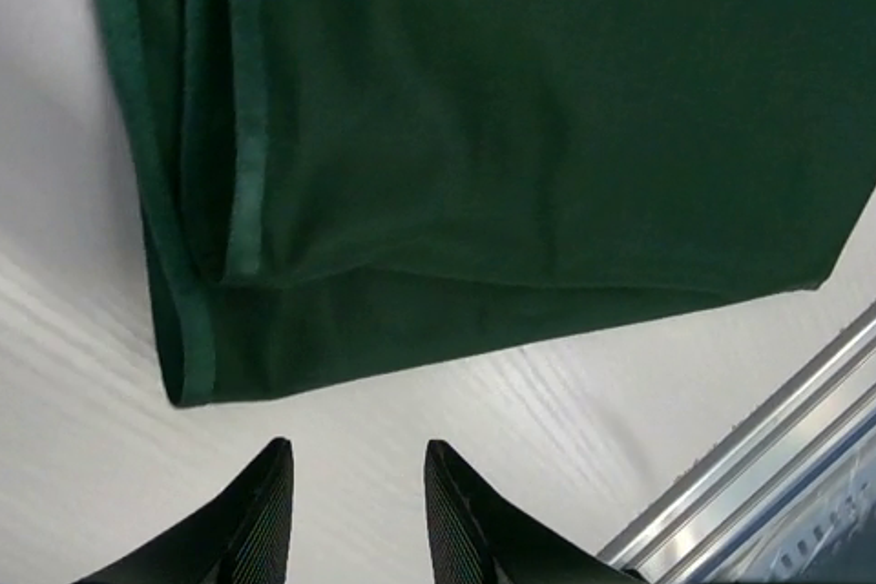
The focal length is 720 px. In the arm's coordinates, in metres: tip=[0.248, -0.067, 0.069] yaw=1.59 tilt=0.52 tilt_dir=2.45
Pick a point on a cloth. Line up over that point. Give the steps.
Cloth: at (420, 146)
Going straight down, the gripper lands at: (293, 360)
Offset right in the picture ≈ 0.038 m
Offset up in the picture ≈ 0.051 m
Picture right, in the arm's axes = (cos(yaw), sin(yaw)) = (cos(1.59), sin(1.59)) = (-0.019, 1.000)
Picture up, in the arm's axes = (-sin(yaw), cos(yaw)) = (-1.000, -0.019)
Move = offset right × picture right + offset up × picture up = 0.038 × (-0.019, 1.000) + 0.051 × (-1.000, -0.019) = (-0.052, 0.037) m
New position = tip + move = (0.248, -0.067) + (-0.052, 0.037) = (0.196, -0.030) m
Distance to move = √((-0.052)² + 0.037²) = 0.064 m
Already lined up (within 0.02 m)? 0.064 ≥ 0.02, so no
